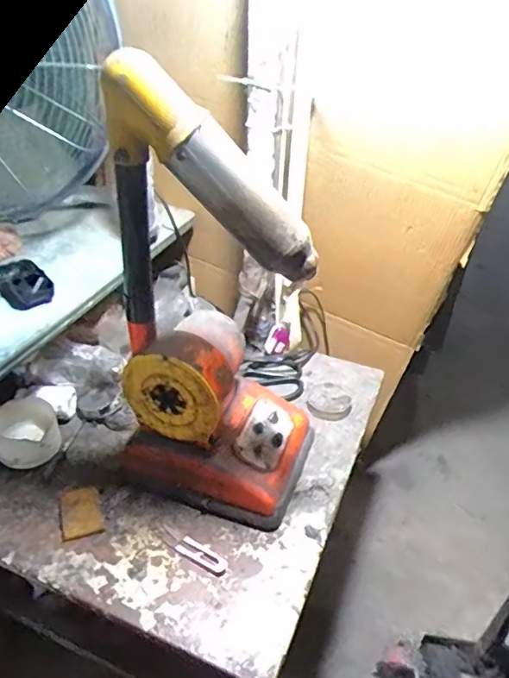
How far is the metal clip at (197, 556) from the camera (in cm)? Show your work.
Endpoints: (178, 542), (226, 571)
Real size ≈ 7.1 cm
Size in the image = √((226 − 178)² + (571 − 542)²) = 56 px
Focal length ≈ 530 px
Distance = focal length × real size ÷ size in the image = 530 × 7.1 ÷ 56 = 67.2 cm
